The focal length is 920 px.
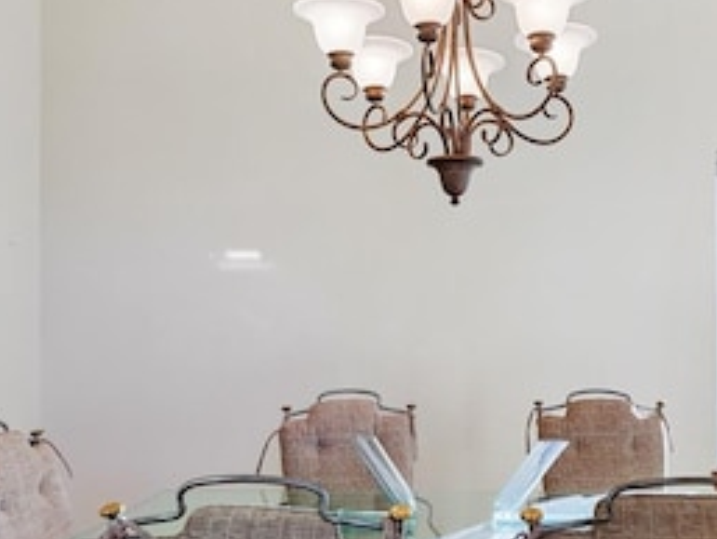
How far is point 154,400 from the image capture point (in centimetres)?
412

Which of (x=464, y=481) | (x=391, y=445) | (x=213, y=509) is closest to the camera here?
(x=213, y=509)

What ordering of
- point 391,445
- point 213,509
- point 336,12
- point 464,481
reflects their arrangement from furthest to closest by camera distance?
point 464,481
point 391,445
point 336,12
point 213,509

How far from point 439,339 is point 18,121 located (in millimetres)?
1981

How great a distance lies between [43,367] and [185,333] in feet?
2.11

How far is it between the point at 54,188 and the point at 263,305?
1.05m

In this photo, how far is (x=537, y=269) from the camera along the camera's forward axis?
12.9ft

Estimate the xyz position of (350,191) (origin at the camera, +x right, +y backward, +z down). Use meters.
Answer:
(-0.02, -4.05, -0.33)

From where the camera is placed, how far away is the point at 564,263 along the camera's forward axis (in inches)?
154

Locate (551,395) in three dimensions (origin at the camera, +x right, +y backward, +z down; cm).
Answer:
(83, -387, 54)

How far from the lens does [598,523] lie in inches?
53.2

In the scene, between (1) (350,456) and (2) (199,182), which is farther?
(2) (199,182)

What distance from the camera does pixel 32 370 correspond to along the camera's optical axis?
412 centimetres

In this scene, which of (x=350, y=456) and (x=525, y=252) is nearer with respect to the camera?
(x=350, y=456)

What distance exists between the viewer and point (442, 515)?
2.54m

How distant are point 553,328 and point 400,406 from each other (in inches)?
29.2

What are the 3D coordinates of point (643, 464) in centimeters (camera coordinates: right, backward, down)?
(95, -296, 65)

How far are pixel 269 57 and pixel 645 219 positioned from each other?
1.76 metres

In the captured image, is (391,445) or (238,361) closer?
(391,445)

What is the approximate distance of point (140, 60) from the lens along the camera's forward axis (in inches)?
166

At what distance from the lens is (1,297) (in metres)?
3.93

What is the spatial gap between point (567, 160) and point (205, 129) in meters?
1.57

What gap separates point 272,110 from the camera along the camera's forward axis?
13.5 ft
